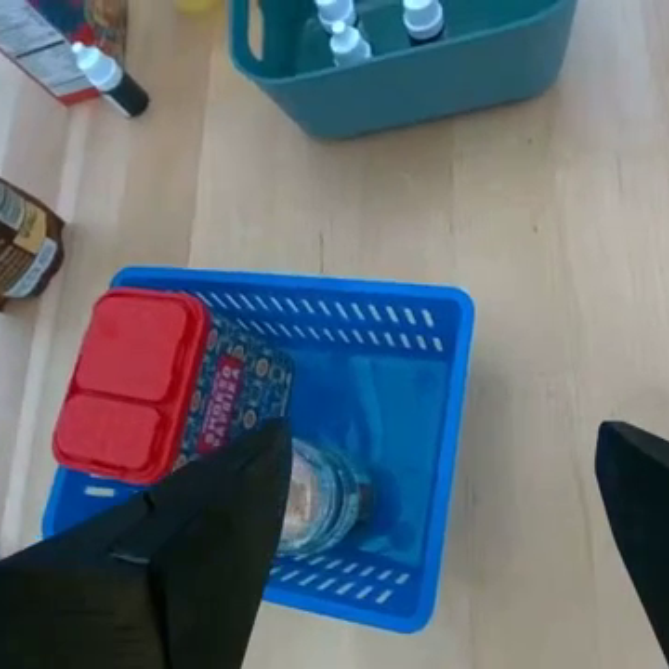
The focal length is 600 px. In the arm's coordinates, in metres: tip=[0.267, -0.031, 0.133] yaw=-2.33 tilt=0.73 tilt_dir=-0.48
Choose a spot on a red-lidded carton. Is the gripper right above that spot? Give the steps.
Red-lidded carton: at (158, 380)
Where the gripper would land: (500, 505)
Error right in the picture ≈ -0.104 m
Error up in the picture ≈ 0.037 m
Picture right, in the arm's axes = (cos(yaw), sin(yaw)) = (cos(-2.33), sin(-2.33)) = (-0.688, -0.725)
Picture up, in the arm's axes = (-sin(yaw), cos(yaw)) = (0.725, -0.688)
Move = error right × picture right + error up × picture up = -0.104 × (-0.688, -0.725) + 0.037 × (0.725, -0.688) = (0.098, 0.050) m
Goal = tip + move = (0.267, -0.031) + (0.098, 0.050) = (0.365, 0.019) m
Length of the move = √(0.098² + 0.050²) = 0.110 m
Lined up (within 0.02 m)? 0.110 ≥ 0.02, so no
